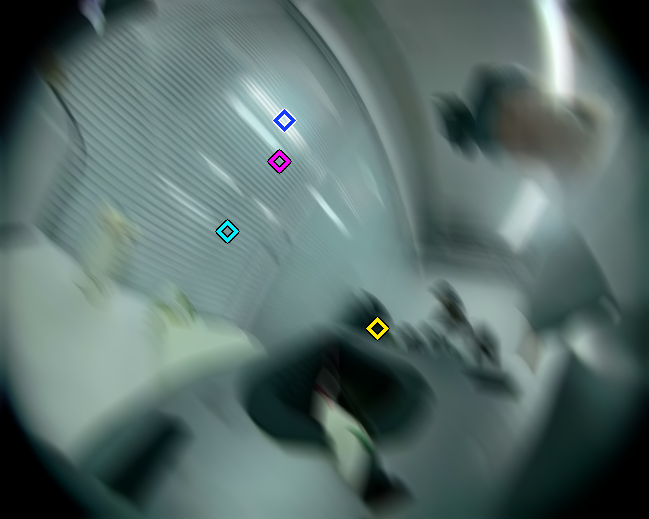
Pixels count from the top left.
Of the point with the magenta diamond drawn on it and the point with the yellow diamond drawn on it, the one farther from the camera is the point with the yellow diamond drawn on it.
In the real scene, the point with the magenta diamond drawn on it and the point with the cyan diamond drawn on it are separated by 13.9 in, point to point.
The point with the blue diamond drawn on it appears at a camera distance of 20.7 in.
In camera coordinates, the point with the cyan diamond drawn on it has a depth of 18.1 in.
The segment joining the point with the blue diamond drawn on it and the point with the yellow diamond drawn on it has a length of 64.0 in.
